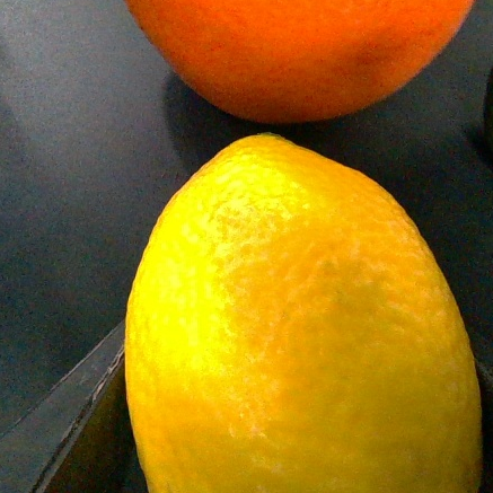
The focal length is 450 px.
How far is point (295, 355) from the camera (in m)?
0.061
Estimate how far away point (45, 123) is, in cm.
14.1
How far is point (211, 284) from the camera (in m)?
0.065
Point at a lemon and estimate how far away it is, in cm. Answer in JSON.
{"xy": [300, 362], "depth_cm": 6.1}
